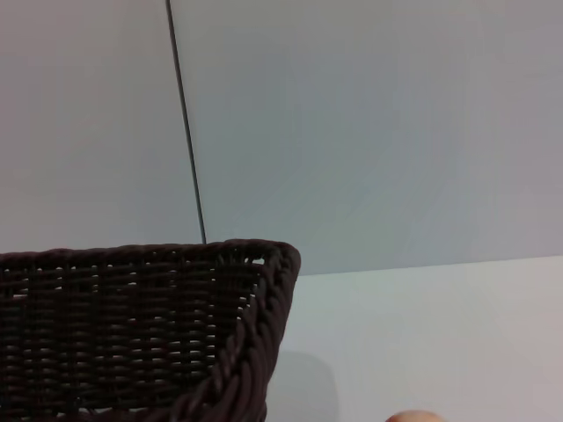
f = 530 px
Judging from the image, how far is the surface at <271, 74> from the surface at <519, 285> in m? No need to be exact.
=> 0.28 m
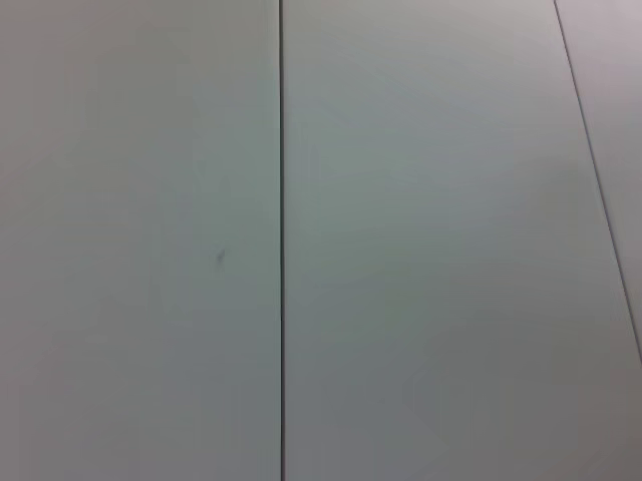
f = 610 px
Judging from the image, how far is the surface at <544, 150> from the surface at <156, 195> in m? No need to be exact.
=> 0.44 m
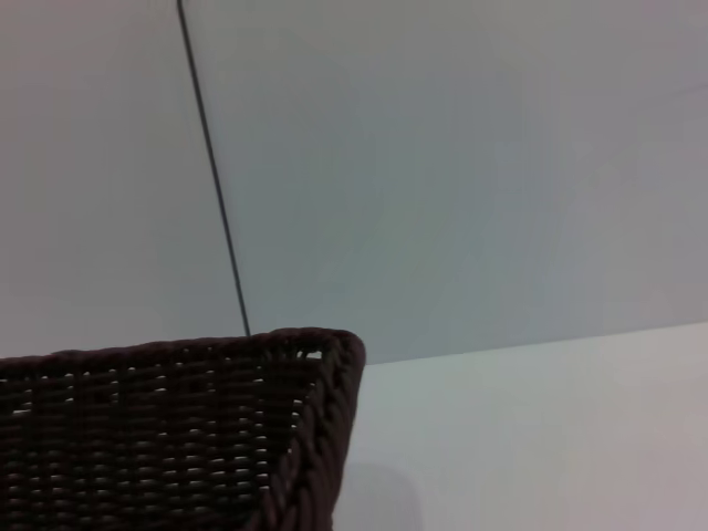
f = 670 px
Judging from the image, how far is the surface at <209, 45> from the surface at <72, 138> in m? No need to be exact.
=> 0.13 m
